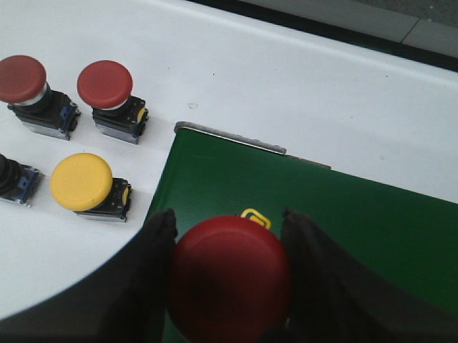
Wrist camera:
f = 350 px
Question: Tapping the yellow button at (81, 179) on its right edge sends it which way, toward the centre or away from the centre of the image?
Answer: away from the centre

Question: If you rotated this photo by 180 degrees, would the yellow button at (81, 179) be the lower of the two, compared with the red button at (105, 82)?
Answer: no

